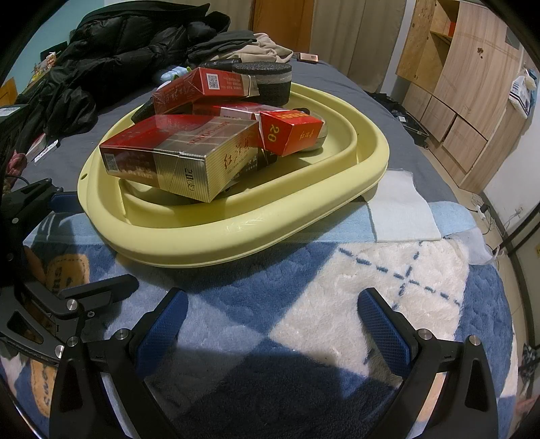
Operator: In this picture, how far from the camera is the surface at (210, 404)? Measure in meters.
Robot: Approximately 0.069 meters
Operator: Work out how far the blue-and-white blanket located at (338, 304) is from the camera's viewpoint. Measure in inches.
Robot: Approximately 4.0 inches
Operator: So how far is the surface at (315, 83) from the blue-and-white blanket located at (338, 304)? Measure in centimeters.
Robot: Approximately 40.6 centimeters
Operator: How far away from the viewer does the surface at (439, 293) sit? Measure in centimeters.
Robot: Approximately 10.1 centimeters
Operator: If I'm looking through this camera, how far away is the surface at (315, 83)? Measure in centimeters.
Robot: Approximately 33.4 centimeters
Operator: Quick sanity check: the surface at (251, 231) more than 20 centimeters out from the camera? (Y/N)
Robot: N
